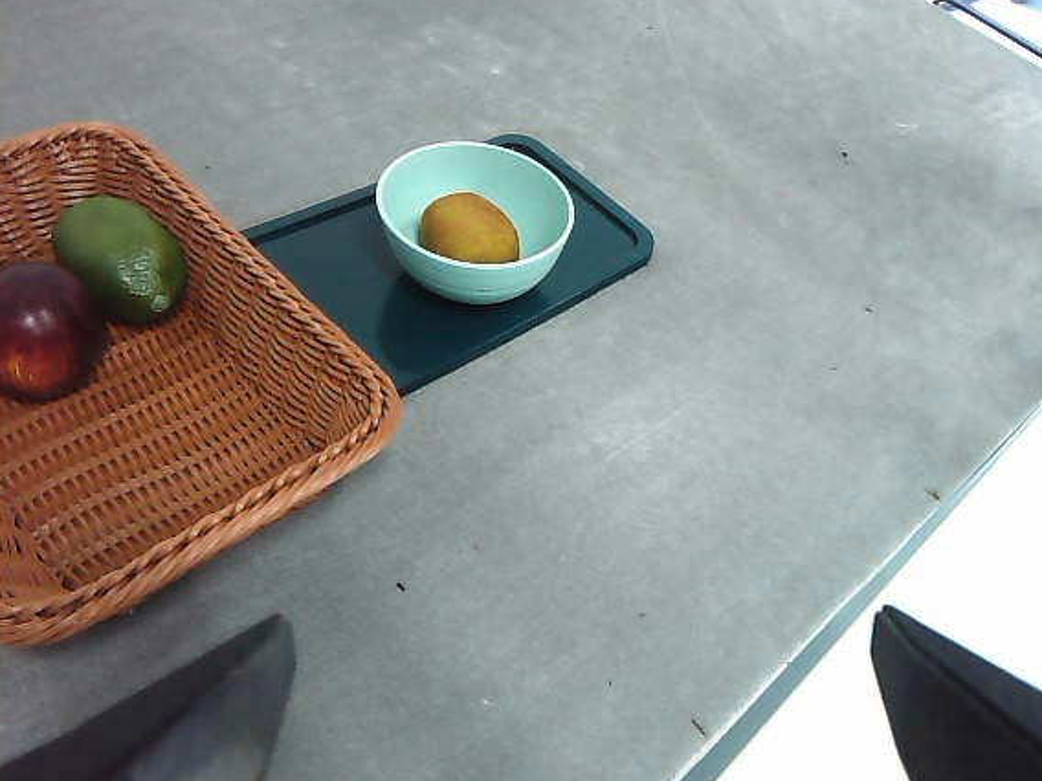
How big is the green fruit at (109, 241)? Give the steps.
Physical span: about 7.4 cm
Endpoints: (77, 203), (169, 310)
Apparent span = sqrt((169 - 77)^2 + (310 - 203)^2) = 141 px
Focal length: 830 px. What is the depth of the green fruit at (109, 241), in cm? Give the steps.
Distance from the camera = focal length * physical span / apparent span = 830 * 7.4 / 141 = 43.6 cm
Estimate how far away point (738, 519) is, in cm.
47.0
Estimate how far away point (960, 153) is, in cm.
76.9
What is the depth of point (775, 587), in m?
0.447
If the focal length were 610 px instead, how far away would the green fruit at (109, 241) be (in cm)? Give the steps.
Distance from the camera = focal length * physical span / apparent span = 610 * 7.4 / 141 = 32.0 cm
